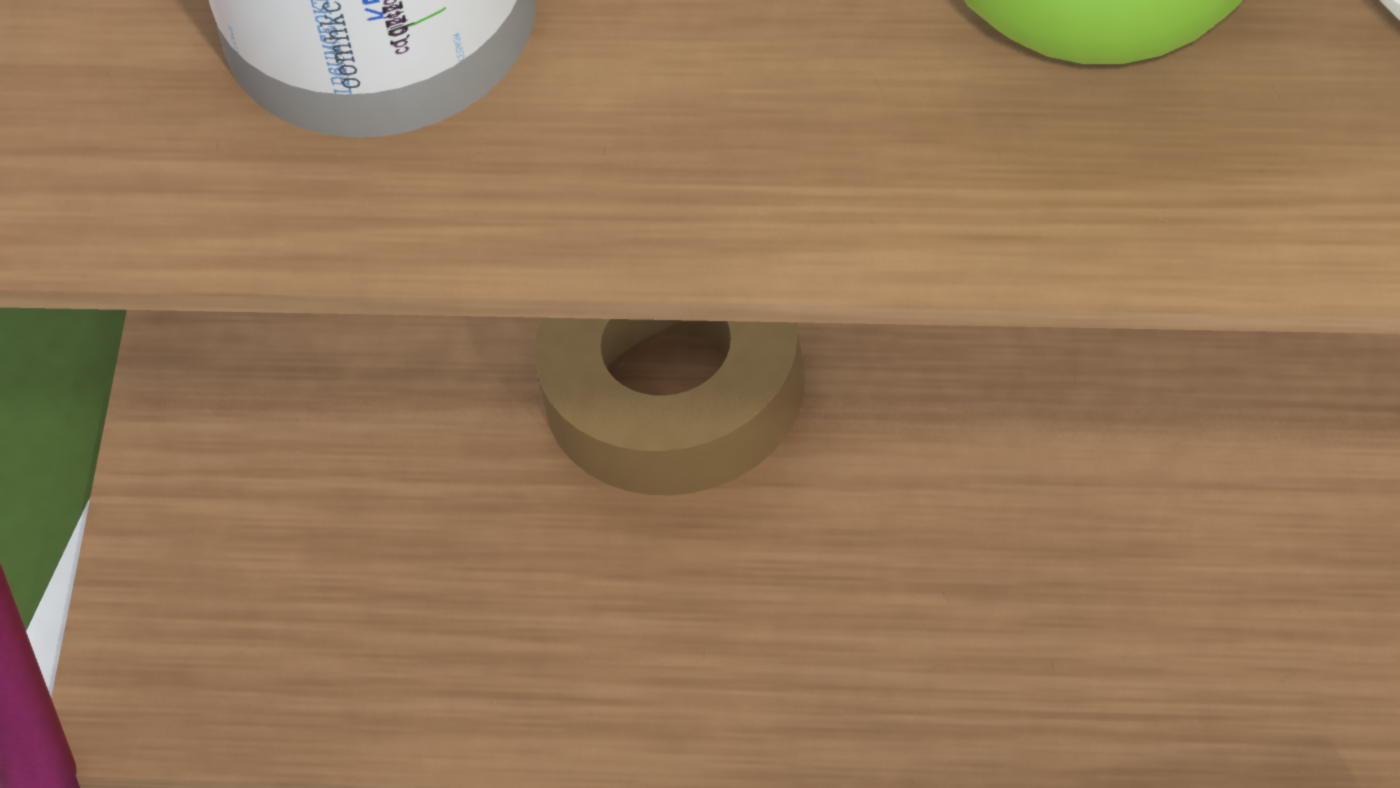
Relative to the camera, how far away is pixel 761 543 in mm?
1370

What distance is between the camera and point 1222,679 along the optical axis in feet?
4.375

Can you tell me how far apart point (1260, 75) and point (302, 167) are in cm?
20.3

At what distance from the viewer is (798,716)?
4.397 ft

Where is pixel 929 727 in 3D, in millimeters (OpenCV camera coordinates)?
(54, 79, 1335)

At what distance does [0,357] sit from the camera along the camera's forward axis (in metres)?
1.439

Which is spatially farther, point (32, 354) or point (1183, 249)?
point (32, 354)

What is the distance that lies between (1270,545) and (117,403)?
0.290m

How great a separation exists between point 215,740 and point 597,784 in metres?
0.094

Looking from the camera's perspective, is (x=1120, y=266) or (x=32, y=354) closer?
(x=1120, y=266)

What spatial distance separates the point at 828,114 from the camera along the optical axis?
1.193 metres

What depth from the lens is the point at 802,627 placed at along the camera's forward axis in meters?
1.355

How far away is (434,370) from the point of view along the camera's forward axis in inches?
55.53

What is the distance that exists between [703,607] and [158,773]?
13.6 centimetres

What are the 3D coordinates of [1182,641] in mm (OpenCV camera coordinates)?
(114, 59, 1341)

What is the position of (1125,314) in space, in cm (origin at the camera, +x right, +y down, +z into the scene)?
(8.7, -1.6, 115.6)

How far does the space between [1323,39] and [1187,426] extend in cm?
20.4

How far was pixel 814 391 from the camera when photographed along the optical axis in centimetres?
139.4

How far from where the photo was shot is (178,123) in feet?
3.971

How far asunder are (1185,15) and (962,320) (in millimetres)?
77
